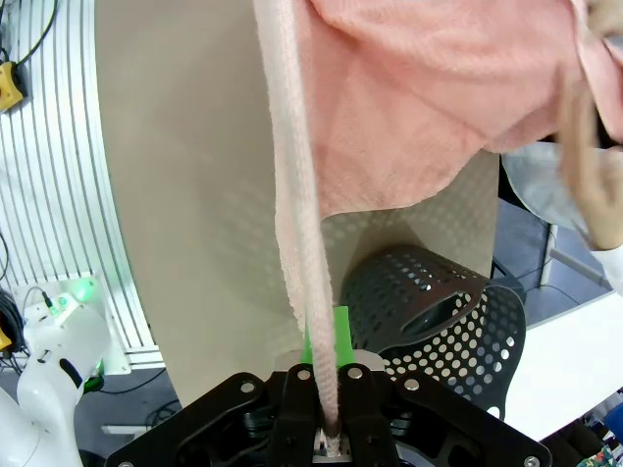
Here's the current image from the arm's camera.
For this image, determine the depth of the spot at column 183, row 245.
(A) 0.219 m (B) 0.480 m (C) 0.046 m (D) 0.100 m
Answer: (B) 0.480 m
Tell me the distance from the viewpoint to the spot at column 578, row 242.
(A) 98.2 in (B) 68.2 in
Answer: (B) 68.2 in
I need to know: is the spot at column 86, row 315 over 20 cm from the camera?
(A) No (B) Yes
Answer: (B) Yes
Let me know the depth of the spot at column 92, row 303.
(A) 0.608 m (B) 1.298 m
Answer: (A) 0.608 m
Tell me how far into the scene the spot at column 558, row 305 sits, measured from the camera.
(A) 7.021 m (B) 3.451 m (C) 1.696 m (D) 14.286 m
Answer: (C) 1.696 m
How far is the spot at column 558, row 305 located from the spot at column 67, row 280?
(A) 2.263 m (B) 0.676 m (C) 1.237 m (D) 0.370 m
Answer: (A) 2.263 m
